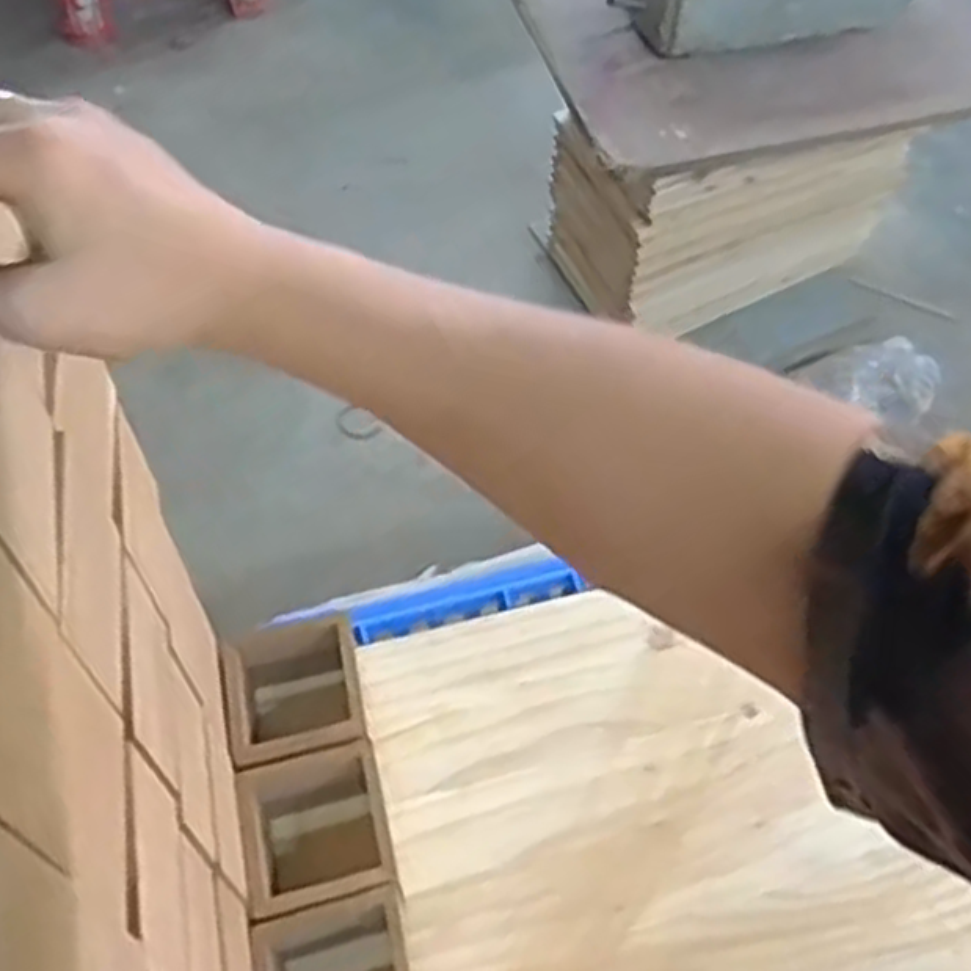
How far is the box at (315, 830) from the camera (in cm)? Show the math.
Opposite edges: (294, 756), (327, 901)
Real size ≈ 10.1 cm
Size in pixels = √((327 − 294)² + (901 − 756)²) = 149 px
Focal length ≈ 1060 px
Distance = focal length × real size ÷ size in pixels = 1060 × 10.1 ÷ 149 = 71.9 cm
